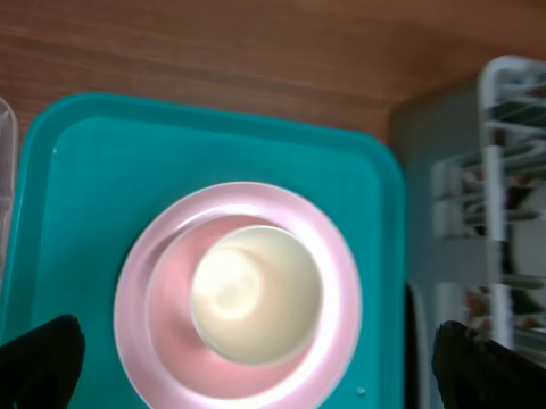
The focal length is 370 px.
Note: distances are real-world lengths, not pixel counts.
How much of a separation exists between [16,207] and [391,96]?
33.7 cm

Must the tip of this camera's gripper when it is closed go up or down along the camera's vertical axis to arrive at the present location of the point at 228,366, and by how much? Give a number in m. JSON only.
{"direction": "down", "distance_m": 0.085}

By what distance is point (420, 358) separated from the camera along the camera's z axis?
30.5 centimetres

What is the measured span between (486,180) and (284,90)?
178 mm

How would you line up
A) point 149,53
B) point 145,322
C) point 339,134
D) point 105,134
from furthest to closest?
1. point 339,134
2. point 149,53
3. point 105,134
4. point 145,322

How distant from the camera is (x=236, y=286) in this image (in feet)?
0.952

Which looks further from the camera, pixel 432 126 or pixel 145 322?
pixel 432 126

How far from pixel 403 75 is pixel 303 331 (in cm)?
27.4

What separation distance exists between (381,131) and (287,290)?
0.607ft

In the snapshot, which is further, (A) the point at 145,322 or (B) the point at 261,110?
(B) the point at 261,110

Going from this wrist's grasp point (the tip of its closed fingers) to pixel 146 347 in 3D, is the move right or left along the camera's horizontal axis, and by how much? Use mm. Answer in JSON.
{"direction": "left", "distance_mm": 84}

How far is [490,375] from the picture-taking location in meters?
0.075

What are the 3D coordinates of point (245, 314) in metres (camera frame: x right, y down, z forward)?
(-0.022, 0.086, 0.289)

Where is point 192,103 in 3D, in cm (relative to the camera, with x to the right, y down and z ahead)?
(-6.7, -8.4, 30.5)

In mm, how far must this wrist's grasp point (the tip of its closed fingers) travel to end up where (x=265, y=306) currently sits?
199

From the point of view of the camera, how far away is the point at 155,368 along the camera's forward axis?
257 millimetres

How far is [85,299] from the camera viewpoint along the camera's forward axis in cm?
25.8

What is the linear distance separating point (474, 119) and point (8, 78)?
344mm

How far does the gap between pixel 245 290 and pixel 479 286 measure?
170 millimetres

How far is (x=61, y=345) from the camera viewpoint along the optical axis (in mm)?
84

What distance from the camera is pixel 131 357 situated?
9.66 inches

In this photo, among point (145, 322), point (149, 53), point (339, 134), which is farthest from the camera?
point (339, 134)

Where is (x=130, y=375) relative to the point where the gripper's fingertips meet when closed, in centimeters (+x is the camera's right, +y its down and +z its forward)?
(-9.1, 8.0, 14.6)

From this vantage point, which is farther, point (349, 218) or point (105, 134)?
point (349, 218)

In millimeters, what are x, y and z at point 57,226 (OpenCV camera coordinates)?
(-155, 16, 258)

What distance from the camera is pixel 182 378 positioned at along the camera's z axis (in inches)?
9.71

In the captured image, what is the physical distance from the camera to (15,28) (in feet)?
0.879
